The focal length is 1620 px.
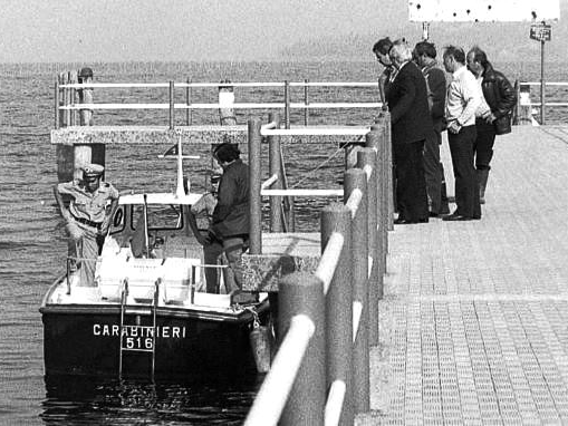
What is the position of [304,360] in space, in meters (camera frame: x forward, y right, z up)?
(4.33, 0.05, -0.39)

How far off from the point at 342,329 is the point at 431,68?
11030 mm

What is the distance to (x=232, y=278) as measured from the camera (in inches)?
673

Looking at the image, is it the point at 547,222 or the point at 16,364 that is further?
the point at 16,364

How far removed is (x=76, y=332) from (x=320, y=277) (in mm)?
12878

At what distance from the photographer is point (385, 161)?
42.1ft

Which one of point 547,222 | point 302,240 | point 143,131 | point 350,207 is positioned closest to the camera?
point 350,207

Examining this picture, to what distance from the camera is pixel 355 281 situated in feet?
24.5

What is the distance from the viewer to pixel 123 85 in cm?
3209

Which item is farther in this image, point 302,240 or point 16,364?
point 16,364

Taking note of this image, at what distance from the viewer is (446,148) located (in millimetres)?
25813

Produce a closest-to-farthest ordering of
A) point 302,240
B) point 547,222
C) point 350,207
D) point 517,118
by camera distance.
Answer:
point 350,207, point 302,240, point 547,222, point 517,118

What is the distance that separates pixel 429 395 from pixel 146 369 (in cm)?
1035

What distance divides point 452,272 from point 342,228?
6007mm

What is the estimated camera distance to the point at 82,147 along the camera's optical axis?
3146 cm

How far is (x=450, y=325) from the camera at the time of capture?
396 inches

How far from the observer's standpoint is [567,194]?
1885 centimetres

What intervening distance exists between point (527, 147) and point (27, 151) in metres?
44.7

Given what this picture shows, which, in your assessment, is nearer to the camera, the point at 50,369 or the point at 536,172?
the point at 50,369

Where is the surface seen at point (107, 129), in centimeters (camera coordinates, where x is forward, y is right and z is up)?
(3064, -333, 157)

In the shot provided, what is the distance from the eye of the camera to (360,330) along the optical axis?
24.4ft

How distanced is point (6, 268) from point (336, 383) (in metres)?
28.1

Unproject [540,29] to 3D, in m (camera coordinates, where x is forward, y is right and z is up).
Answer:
(36.41, 5.75, 4.11)
